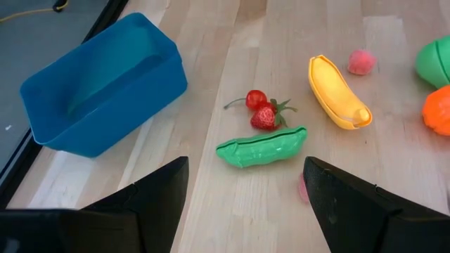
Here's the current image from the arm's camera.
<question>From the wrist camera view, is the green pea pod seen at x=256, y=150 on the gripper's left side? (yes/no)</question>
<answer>no</answer>
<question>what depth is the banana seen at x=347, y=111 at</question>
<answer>approx. 21.8 centimetres</answer>
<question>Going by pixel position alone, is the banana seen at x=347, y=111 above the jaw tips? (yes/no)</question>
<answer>yes</answer>
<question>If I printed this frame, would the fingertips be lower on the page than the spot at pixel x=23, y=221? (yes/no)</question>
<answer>no</answer>
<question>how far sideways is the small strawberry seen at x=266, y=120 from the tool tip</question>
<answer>right 3.1 centimetres</answer>
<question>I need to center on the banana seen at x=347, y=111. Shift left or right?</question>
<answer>right</answer>
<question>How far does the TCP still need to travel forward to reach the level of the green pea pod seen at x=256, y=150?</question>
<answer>approx. 10.8 centimetres</answer>
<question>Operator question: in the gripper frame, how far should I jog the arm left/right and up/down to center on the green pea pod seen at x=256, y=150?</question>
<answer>right 1.9 centimetres, then down 4.2 centimetres</answer>
